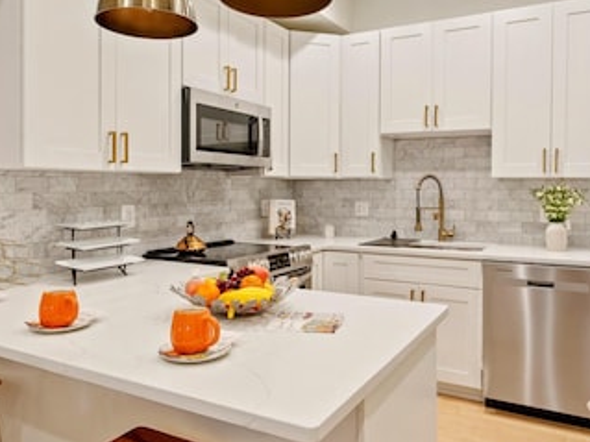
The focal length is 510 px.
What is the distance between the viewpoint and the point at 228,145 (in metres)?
3.03

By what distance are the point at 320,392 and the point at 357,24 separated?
371 centimetres

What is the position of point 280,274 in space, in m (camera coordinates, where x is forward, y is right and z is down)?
(2.97, -0.08, 0.31)

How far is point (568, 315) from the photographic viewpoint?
2762mm

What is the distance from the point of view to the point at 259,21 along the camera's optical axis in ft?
11.1

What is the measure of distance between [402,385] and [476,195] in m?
2.64

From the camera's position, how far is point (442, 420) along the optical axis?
2.92 metres

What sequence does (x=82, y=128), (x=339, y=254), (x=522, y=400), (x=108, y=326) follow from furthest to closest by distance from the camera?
1. (x=339, y=254)
2. (x=522, y=400)
3. (x=82, y=128)
4. (x=108, y=326)

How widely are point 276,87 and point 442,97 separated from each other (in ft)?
3.80

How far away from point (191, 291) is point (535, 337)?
2173mm

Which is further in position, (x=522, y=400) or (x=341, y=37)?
(x=341, y=37)

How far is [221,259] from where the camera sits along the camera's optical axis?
2799mm

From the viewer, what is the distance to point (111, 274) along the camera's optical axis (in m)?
2.55

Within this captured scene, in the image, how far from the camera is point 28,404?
68.1 inches

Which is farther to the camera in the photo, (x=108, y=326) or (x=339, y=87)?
(x=339, y=87)

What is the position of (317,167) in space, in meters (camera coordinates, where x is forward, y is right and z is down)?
(3.81, 0.18, -0.40)

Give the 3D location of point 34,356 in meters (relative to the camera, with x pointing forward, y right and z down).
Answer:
(1.28, -0.63, 0.33)

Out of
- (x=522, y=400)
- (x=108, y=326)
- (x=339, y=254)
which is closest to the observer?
(x=108, y=326)

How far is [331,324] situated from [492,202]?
8.41 ft

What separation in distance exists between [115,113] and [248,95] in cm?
109

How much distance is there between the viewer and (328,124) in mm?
3812

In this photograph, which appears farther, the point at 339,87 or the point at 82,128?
the point at 339,87

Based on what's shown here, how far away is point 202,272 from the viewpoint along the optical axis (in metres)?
2.53
